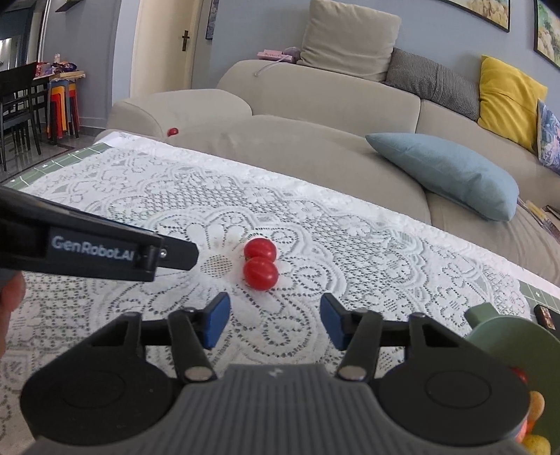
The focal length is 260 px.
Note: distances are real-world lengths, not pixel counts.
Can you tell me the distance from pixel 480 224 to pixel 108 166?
31.90 inches

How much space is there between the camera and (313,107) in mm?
1065

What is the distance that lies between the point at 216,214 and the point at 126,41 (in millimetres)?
2309

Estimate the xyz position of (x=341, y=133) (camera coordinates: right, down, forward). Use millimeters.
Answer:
(228, -358, 850)

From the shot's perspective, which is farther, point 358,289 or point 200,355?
point 358,289

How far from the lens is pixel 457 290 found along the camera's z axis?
276mm

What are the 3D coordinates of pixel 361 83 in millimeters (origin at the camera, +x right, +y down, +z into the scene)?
(385, -684, 996)

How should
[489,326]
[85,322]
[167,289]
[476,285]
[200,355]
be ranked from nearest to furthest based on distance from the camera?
[200,355]
[489,326]
[85,322]
[167,289]
[476,285]

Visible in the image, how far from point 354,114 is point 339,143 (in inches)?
16.91

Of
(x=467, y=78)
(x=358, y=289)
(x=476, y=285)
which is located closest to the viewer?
(x=358, y=289)

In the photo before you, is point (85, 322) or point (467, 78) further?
point (467, 78)

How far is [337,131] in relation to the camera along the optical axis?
2.896 feet

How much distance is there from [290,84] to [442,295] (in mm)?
1130

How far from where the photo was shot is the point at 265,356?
183mm

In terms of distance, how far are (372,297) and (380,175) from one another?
1.371 feet

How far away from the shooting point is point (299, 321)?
216 millimetres

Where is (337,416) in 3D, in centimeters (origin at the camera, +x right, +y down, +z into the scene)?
(1.1, 3.4, 3.9)

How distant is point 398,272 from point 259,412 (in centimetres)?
29.2

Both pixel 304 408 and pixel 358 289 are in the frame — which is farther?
pixel 358 289

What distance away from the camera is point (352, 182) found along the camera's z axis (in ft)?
1.71

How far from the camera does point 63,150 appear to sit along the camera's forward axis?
5.340ft

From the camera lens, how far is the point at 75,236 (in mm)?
65

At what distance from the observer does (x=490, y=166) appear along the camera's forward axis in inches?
19.70
